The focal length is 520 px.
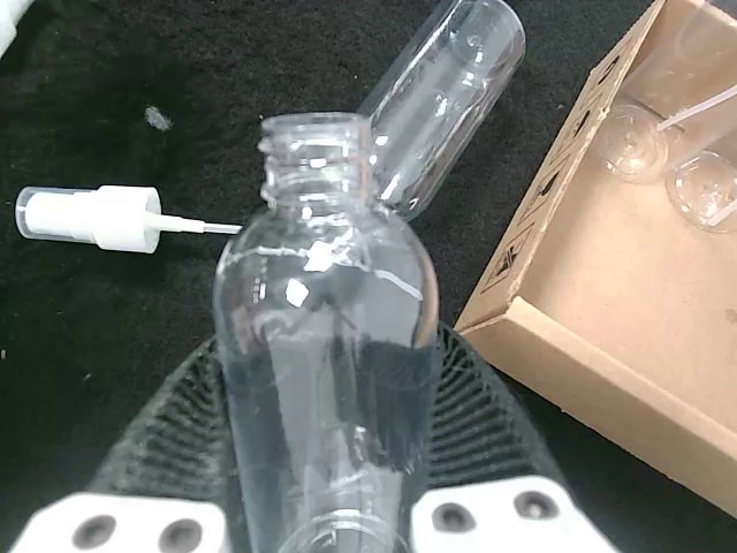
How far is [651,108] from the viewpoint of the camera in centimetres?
22.9

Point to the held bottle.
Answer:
[321, 335]

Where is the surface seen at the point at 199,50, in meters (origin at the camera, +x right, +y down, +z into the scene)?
(-0.063, -0.085, 0.203)

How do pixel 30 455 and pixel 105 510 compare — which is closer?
pixel 105 510

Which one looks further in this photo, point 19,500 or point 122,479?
point 19,500

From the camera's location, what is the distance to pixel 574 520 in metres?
0.077

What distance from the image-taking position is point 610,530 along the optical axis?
0.175m

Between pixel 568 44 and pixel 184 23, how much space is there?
0.158m

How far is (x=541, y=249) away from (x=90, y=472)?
0.567ft

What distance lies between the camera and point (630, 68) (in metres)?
0.219

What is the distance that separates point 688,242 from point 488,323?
0.113 meters

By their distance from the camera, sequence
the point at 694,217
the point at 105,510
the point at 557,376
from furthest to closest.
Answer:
the point at 694,217 > the point at 557,376 > the point at 105,510

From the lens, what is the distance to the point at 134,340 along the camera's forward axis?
0.574 feet

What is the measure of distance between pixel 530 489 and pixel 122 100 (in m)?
0.188

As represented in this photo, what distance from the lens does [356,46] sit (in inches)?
8.31

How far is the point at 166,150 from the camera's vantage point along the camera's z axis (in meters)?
0.192

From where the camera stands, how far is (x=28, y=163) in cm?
18.6

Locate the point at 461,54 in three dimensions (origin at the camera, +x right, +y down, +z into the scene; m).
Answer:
(0.036, -0.078, 0.190)
